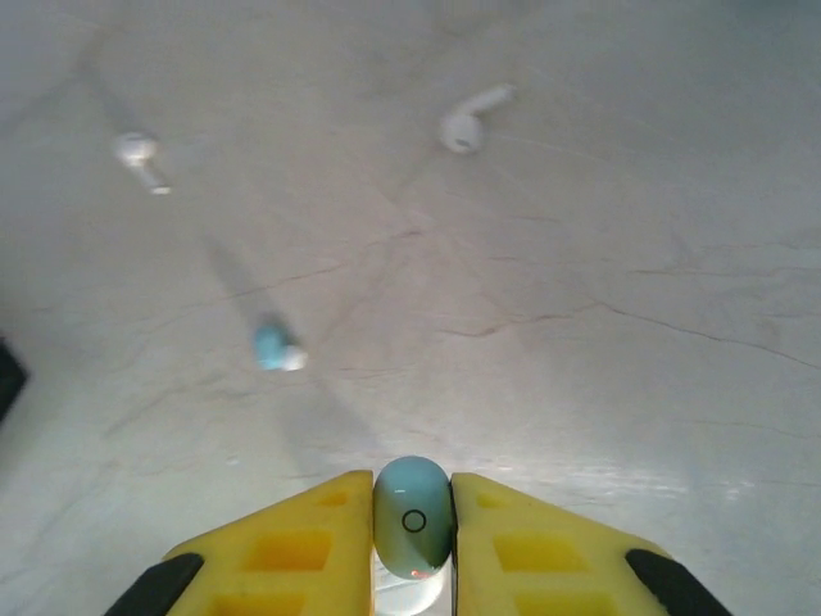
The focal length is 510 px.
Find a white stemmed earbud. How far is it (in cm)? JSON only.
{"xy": [459, 128], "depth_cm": 20.6}
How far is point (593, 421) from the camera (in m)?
0.210
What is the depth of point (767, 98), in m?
0.174
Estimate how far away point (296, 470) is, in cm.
26.2
